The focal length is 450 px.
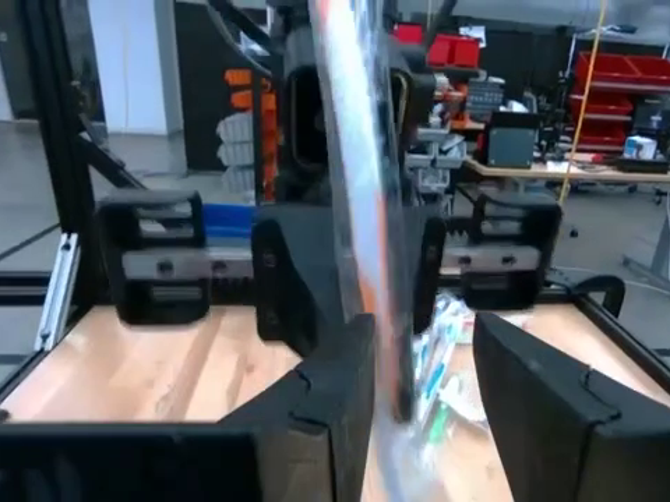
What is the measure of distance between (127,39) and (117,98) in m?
0.60

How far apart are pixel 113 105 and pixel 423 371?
5.34 meters

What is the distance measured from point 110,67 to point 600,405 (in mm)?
5633

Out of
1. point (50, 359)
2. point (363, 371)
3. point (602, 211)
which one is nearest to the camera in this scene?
point (363, 371)

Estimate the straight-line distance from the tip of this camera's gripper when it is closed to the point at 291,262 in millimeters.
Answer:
66

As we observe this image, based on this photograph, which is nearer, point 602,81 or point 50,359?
point 50,359

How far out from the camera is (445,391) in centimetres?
49.1

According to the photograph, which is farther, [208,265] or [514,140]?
[514,140]

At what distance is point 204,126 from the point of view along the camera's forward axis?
424.6 centimetres

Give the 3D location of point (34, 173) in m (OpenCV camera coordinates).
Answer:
(-2.717, -0.703, 4.353)

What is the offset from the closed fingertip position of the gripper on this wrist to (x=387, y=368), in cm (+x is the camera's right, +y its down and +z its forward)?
(-0.7, 1.3, 1.5)

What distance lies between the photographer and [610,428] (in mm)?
53

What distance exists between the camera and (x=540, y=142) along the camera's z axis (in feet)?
7.80

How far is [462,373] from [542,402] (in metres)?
0.49

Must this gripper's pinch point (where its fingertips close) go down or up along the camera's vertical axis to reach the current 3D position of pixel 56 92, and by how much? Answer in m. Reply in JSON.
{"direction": "up", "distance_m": 0.205}

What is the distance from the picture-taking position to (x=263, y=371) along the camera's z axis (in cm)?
52.8

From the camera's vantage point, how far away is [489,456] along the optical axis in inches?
15.93

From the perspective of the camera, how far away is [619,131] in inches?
158.87

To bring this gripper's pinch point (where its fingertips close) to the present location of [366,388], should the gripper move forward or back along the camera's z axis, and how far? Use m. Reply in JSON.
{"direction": "back", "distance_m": 0.024}

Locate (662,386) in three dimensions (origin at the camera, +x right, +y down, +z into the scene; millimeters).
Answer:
(387, 161, 492)

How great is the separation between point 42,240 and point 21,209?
0.65 m

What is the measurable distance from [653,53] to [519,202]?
564.4 cm

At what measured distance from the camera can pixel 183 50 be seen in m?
4.04

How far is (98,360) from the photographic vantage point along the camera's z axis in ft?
1.80

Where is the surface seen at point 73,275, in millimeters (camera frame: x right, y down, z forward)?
(-337, 32, 616)

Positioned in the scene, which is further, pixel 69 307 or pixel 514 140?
pixel 514 140

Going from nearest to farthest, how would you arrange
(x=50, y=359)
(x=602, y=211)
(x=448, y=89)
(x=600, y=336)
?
(x=50, y=359) < (x=600, y=336) < (x=448, y=89) < (x=602, y=211)
